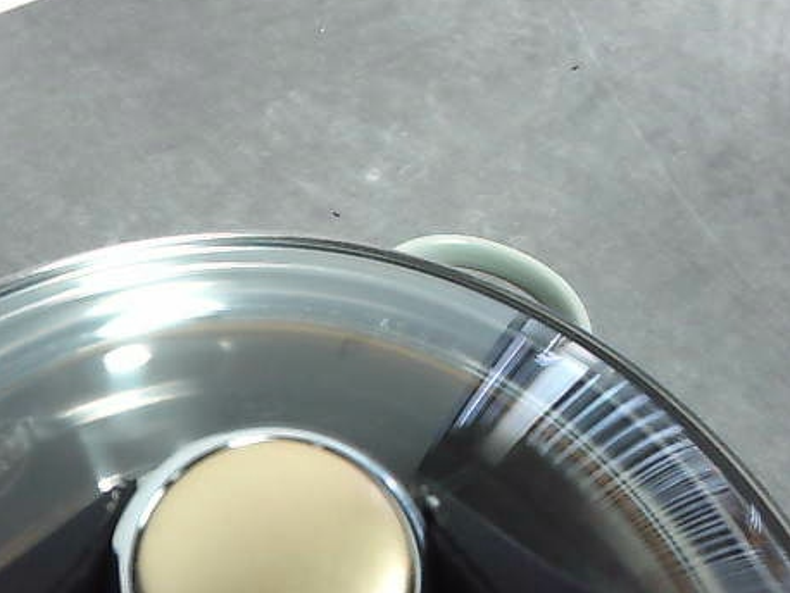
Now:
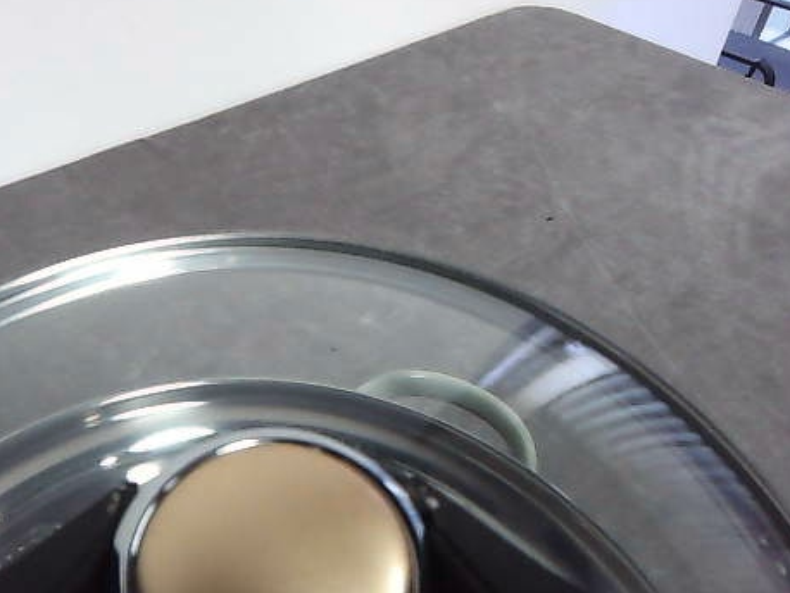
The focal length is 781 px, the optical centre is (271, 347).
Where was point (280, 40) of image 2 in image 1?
out of view
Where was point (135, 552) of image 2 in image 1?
moved
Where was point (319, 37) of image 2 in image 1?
out of view
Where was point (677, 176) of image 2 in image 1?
[714, 20]
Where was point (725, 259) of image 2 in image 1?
[766, 114]
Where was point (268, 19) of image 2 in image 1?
out of view
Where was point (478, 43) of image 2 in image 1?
out of view
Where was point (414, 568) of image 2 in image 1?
moved
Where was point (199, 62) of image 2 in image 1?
out of view
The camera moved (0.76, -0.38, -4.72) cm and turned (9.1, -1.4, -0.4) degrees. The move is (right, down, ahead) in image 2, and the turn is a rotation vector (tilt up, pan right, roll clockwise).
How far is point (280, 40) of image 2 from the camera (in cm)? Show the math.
In image 1: out of view, so can't triangulate
Estimated depth ≈ 72.8 cm
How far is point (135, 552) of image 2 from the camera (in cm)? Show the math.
In image 1: it moved, so can't triangulate
Estimated depth ≈ 10.1 cm
